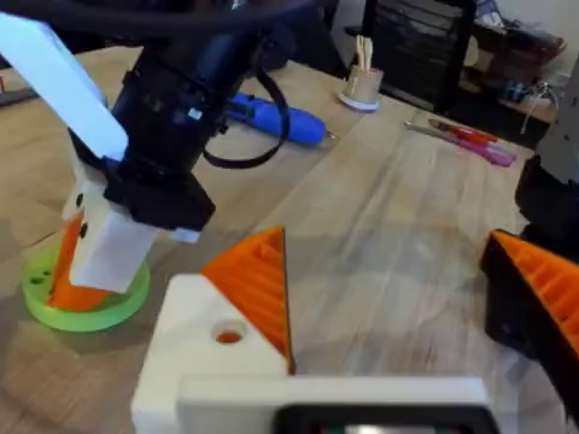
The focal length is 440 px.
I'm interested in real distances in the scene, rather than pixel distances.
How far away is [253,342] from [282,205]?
1.319ft

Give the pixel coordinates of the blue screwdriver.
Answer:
(276, 117)

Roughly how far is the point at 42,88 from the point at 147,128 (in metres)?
0.058

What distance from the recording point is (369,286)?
0.428m

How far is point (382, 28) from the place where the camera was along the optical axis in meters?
1.694

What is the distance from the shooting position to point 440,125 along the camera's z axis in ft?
2.746

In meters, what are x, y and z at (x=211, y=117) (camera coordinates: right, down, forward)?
(-0.046, -0.059, 0.259)

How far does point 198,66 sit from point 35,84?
0.258 ft

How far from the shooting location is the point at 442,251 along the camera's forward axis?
19.97 inches

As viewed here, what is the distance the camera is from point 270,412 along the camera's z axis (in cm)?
8.7

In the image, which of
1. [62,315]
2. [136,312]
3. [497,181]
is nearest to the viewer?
[62,315]

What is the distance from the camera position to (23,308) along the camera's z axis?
12.44 inches

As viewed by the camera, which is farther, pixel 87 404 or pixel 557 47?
pixel 557 47

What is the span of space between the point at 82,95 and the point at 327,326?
10.15 inches

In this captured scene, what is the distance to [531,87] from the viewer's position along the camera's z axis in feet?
6.087

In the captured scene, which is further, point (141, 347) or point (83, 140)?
point (141, 347)

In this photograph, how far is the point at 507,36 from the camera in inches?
70.28

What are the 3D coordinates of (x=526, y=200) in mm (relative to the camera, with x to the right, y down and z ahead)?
(214, -15, 400)
